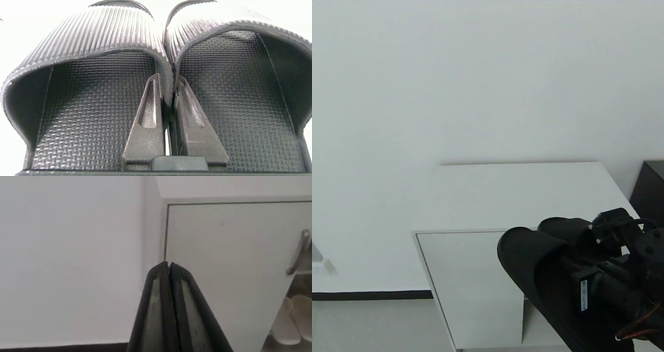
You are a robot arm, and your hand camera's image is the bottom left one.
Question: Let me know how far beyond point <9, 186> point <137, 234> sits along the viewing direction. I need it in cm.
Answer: 12.8 centimetres, approximately.

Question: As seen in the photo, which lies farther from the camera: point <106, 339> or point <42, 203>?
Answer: Point <106, 339>, I'd say.

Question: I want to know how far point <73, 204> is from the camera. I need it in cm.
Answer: 79.1 centimetres, roughly.

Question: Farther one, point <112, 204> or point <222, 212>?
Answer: It's point <112, 204>.

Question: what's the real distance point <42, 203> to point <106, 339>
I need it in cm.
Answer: Roughly 58.9 centimetres.

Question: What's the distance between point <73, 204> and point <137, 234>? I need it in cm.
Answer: ~19.2 centimetres

